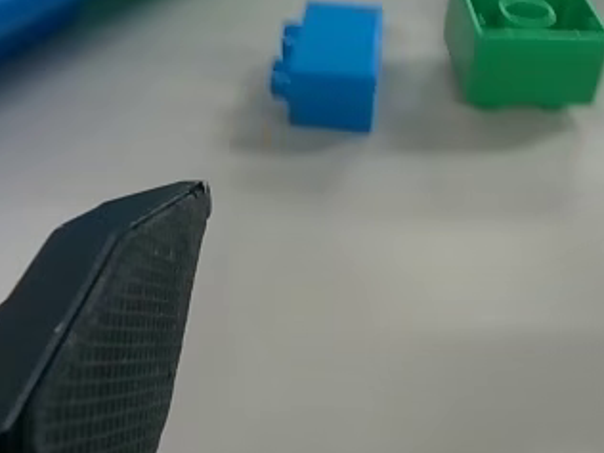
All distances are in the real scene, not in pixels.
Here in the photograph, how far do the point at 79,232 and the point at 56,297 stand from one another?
0.01 metres

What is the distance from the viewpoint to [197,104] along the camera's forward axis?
18.2cm

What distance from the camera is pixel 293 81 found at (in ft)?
0.55

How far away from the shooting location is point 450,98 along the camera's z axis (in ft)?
0.61

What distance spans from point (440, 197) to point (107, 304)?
0.10 m

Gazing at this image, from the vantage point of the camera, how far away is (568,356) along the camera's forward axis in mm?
127

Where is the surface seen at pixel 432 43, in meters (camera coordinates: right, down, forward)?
(0.036, -0.051, 0.203)

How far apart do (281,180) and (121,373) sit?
9.1cm

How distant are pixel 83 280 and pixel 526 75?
128 millimetres

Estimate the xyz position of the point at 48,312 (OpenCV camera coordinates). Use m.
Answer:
(-0.022, 0.007, 0.070)

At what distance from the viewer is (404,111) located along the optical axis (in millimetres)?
181

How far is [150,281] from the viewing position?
0.275 ft

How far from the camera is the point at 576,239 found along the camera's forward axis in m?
0.15

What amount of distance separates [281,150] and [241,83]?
28 mm

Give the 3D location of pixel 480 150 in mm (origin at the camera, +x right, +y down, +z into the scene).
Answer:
(41, -18, 171)

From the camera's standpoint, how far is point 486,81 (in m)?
0.17

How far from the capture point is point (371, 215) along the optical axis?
0.16m
